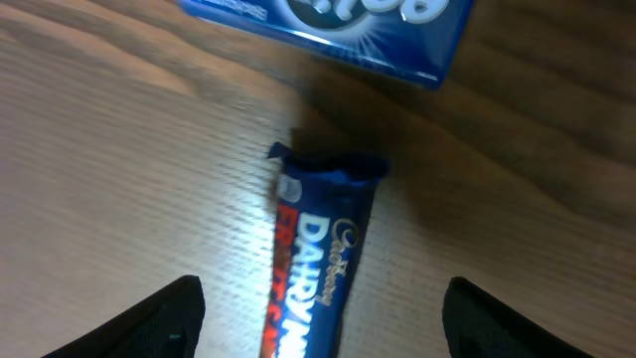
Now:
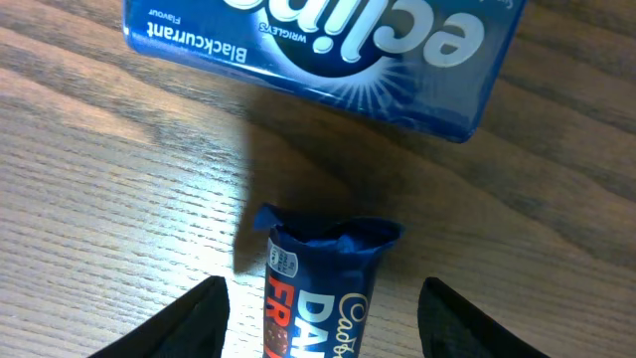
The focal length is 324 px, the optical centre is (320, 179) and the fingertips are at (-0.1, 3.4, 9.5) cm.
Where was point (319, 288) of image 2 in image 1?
[316, 212]
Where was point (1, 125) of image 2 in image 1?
[83, 78]
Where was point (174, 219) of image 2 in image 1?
[208, 159]
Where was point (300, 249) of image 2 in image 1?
[302, 177]
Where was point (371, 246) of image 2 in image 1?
[361, 178]
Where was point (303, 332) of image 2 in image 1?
[302, 251]
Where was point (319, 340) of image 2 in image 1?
[315, 258]
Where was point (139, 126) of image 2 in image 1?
[184, 81]
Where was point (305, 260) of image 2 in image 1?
[306, 186]
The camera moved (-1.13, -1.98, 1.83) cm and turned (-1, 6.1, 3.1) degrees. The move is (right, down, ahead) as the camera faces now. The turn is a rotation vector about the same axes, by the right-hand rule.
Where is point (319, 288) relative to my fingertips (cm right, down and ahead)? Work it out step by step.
Same point in image 1: (316, 212)
Lens distortion: small
With the camera's turn undone = (316, 212) rotated by (1, -6.1, -3.1) degrees = (283, 208)
Shift in y = 208 - 288 = -80 px
Pixels from centre = 208 - 179 = 29 px
Depth = (focal length · move down - pixels from centre · move ahead) / shift = (324 · (-1.98) - 29 · 1.83) / (-80) = (-641.52 - 53.07) / (-80) = -694.59 / (-80) = 8.7 cm
Right of the camera = (x - centre x) · depth / focal length = (319 - 320) · 8.7 / 324 = 0.0 cm
Down from the camera = (y - centre y) · depth / focal length = (288 - 179) · 8.7 / 324 = 2.9 cm
Offset = (right, down, depth) - fingertips = (0.0, 2.9, 8.7) - (-0.1, 3.4, 9.5) = (0.1, -0.5, -0.8) cm
Between the fingers? yes
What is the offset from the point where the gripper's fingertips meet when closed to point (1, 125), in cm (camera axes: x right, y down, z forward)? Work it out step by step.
Same point in image 1: (83, 78)
Lens distortion: small
With the camera's turn undone = (83, 78) rotated by (1, -6.1, -3.1) degrees = (18, 77)
Shift in y = 77 - 125 = -48 px
Pixels from centre = 77 - 179 = -102 px
Depth = (focal length · move down - pixels from centre · move ahead) / shift = (324 · (-1.98) - (-102) · 1.83) / (-48) = (-641.52 - (-186.66)) / (-48) = -454.86 / (-48) = 9.5 cm
Right of the camera ≈ -9.5 cm
Down from the camera ≈ -1.6 cm
Offset = (right, down, depth) - fingertips = (-9.5, -1.6, 9.5) - (-0.1, 3.4, 9.5) = (-9.4, -5.0, 0.0) cm
Between the fingers? no
